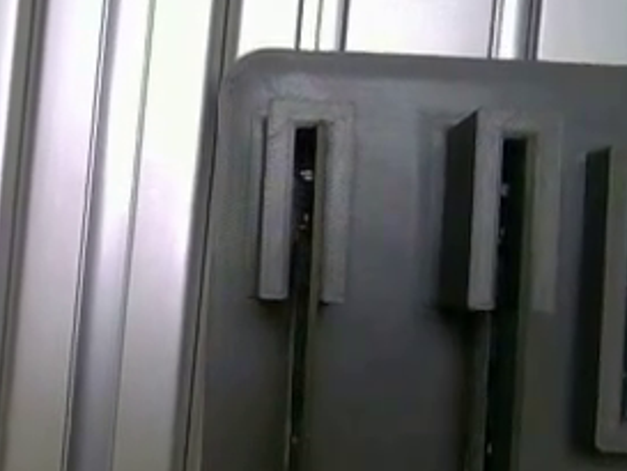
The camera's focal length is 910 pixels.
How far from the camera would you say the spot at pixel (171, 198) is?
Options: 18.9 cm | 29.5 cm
18.9 cm
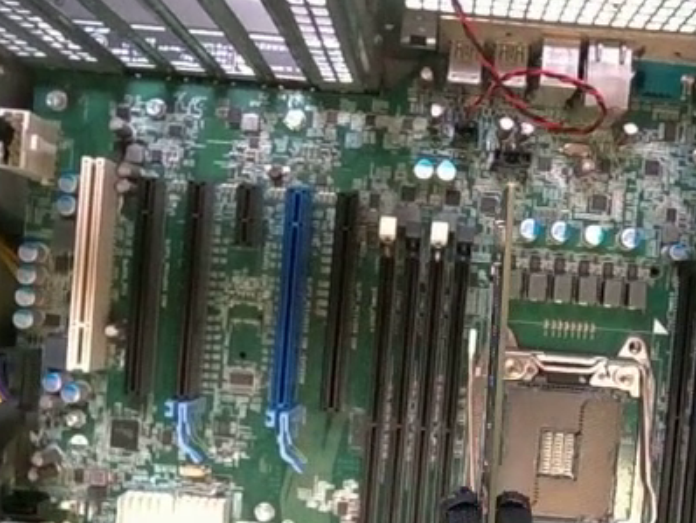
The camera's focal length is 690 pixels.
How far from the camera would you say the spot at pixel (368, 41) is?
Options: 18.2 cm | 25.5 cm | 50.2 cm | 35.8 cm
25.5 cm
